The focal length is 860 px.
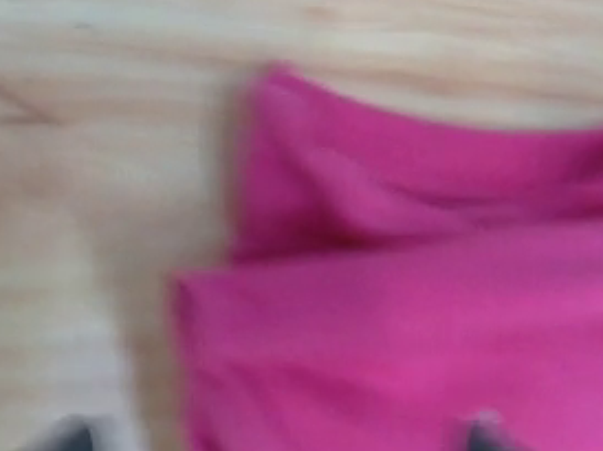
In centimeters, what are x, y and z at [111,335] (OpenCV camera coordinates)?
(-5.9, 3.4, 26.4)

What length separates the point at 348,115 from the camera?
0.297 m

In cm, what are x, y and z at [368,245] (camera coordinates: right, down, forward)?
(2.0, 0.6, 26.5)

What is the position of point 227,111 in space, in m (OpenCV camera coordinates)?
(-0.024, -0.036, 0.284)

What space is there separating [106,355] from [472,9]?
0.182 metres

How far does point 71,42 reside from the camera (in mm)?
264

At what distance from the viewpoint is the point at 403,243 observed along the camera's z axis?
26.2 cm

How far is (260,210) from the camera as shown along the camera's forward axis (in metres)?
0.278

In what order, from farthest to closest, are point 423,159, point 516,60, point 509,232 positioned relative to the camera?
point 516,60, point 423,159, point 509,232

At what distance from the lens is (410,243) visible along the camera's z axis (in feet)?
0.858

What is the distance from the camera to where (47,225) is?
258 mm

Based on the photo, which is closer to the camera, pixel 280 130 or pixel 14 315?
pixel 14 315

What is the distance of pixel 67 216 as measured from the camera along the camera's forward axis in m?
0.260

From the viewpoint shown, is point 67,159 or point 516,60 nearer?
point 67,159

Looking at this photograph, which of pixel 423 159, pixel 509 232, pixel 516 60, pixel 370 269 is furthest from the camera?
pixel 516 60

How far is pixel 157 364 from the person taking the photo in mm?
269

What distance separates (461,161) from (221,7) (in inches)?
3.98

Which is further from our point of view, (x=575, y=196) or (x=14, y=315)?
(x=575, y=196)

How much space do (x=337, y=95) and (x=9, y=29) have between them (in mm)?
106

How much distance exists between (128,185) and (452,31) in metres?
0.134

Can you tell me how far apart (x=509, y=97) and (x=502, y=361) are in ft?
0.348

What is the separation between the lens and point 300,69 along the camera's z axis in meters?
0.295

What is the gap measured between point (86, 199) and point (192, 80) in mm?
51
